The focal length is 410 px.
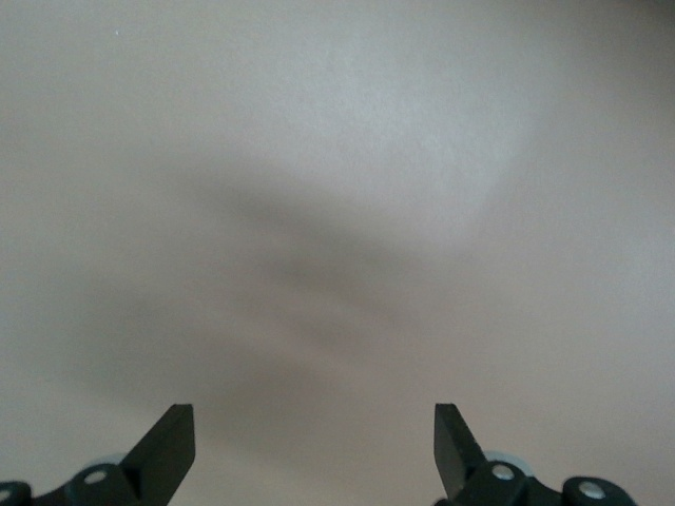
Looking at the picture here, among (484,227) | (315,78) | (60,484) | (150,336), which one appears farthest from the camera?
(60,484)

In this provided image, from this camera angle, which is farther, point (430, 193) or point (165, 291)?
point (165, 291)

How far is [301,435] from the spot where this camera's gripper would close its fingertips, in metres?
0.341

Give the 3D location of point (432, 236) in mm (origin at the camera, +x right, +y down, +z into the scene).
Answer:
(92, -21, 411)

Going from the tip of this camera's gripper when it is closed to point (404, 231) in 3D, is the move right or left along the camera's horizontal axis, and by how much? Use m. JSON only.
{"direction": "right", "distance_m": 0.074}

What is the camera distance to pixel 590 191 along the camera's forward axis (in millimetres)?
396

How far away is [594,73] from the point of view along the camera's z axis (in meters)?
0.369

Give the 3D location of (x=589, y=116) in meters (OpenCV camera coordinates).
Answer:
(0.232, -0.132, 0.378)

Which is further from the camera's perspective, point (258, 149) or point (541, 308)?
point (541, 308)

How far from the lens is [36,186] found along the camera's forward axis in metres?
0.408

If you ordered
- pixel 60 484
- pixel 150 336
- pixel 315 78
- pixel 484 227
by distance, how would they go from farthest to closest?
1. pixel 60 484
2. pixel 150 336
3. pixel 484 227
4. pixel 315 78

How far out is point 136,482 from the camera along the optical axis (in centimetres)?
11.2

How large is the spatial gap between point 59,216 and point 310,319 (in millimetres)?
279

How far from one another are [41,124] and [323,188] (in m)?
0.280

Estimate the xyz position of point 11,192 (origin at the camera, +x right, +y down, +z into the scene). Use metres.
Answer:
(-0.334, -0.066, 0.410)

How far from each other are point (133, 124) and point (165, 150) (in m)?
0.037

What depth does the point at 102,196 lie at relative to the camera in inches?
16.10

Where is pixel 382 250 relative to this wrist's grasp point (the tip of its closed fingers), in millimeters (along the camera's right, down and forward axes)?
(52, -70, 252)

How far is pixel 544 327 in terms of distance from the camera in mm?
432

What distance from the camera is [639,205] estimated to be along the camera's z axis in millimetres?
397

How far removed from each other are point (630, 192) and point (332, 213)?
0.955 feet

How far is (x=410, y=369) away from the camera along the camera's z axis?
17.60 inches

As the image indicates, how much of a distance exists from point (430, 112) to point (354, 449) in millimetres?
378

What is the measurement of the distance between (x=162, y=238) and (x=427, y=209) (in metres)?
0.270

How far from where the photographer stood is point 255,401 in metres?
0.461

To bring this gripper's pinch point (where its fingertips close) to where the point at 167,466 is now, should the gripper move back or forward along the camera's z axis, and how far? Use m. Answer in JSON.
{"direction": "back", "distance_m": 0.036}

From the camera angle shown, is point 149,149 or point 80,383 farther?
point 80,383
